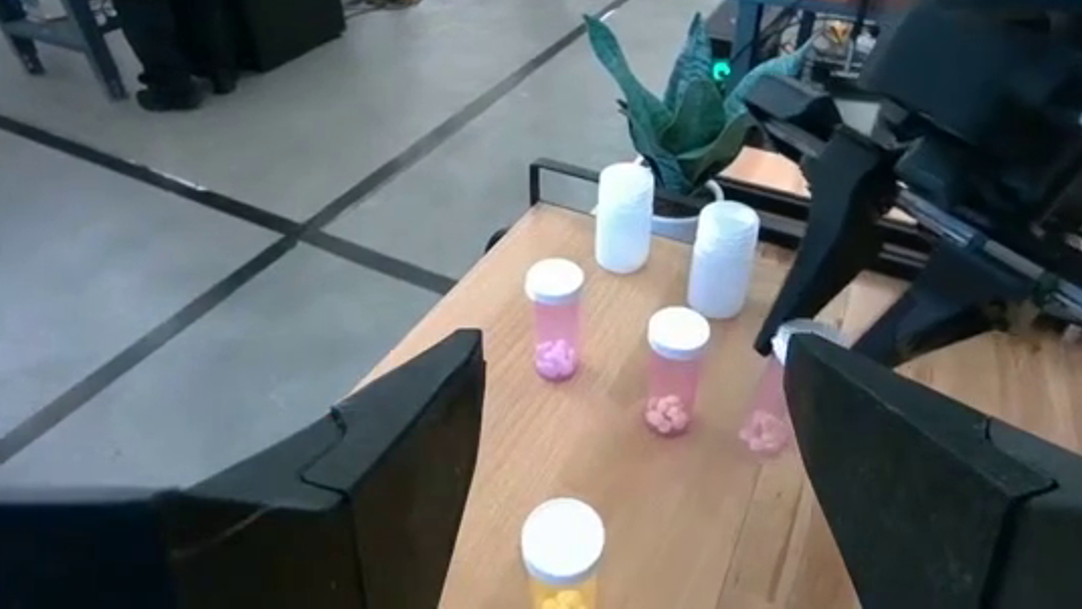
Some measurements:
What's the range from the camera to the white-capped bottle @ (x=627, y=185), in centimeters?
37.1 centimeters
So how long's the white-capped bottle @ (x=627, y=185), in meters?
0.064 meters
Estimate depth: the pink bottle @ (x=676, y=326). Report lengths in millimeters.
283 millimeters
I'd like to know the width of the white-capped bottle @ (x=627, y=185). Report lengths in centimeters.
3.2 centimeters
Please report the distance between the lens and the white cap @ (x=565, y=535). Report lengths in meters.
0.206 meters
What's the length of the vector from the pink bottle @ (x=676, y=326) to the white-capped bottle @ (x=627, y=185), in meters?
0.114 meters
